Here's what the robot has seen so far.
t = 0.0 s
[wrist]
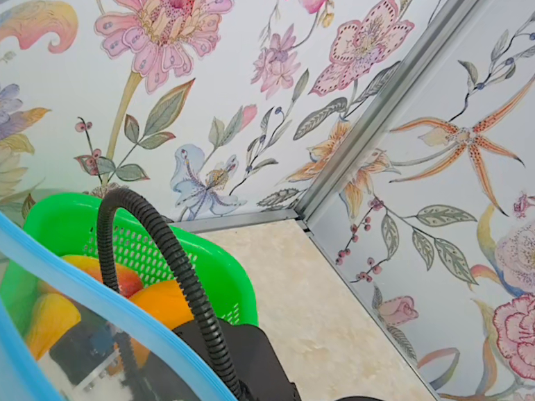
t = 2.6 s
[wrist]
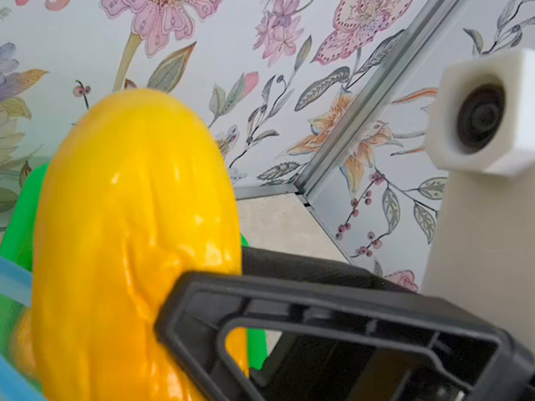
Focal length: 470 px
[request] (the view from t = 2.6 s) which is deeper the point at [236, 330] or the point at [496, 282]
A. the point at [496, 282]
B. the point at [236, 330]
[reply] A.
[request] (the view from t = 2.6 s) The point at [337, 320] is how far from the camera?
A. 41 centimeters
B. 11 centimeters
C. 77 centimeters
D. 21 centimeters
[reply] B.
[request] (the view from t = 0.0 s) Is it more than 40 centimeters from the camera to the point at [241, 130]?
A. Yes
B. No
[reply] A.
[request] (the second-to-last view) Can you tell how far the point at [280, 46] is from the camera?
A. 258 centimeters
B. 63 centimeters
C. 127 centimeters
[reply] B.
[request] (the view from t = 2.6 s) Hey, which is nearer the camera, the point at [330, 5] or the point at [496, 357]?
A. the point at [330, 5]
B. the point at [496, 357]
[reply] B.
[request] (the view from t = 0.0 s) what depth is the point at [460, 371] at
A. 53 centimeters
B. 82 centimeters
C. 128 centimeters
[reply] B.
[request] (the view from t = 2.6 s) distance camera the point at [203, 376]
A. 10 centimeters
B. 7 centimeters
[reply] A.
